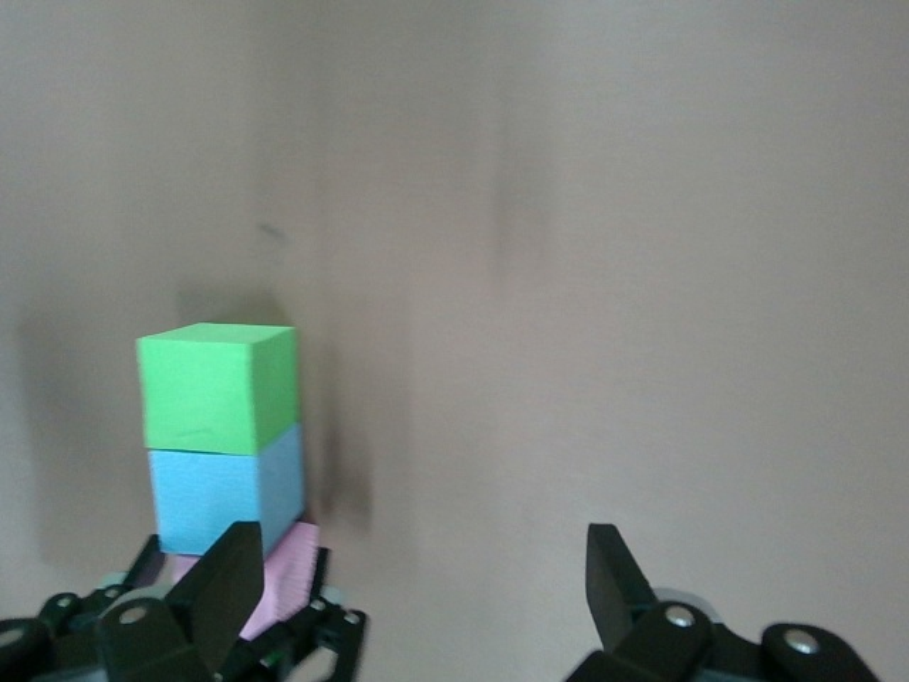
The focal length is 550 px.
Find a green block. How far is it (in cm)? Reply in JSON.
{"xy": [219, 382], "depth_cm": 28.0}
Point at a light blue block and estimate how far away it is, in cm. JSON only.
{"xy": [206, 490], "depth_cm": 29.2}
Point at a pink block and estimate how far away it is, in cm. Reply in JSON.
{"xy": [291, 560], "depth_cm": 31.9}
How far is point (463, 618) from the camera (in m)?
0.356
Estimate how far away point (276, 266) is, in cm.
32.7
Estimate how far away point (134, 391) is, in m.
0.352
